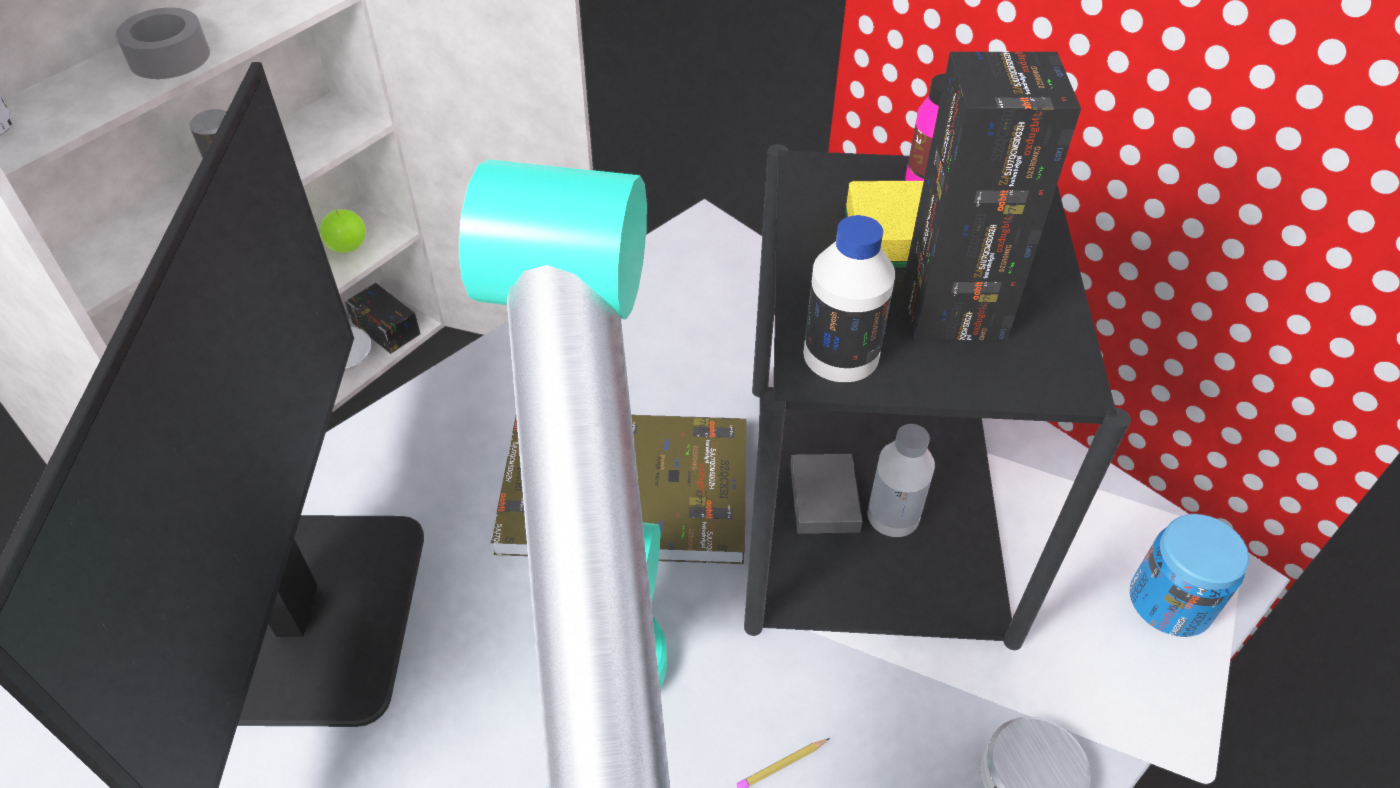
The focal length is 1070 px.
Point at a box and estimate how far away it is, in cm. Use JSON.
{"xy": [825, 494], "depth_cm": 107.9}
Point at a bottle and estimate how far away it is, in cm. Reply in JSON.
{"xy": [849, 302], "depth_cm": 71.8}
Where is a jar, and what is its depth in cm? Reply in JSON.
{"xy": [1189, 575], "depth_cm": 94.2}
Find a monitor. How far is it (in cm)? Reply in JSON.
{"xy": [207, 500], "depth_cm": 77.3}
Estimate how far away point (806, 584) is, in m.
1.034
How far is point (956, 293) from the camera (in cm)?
76.9
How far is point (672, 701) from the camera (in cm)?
96.3
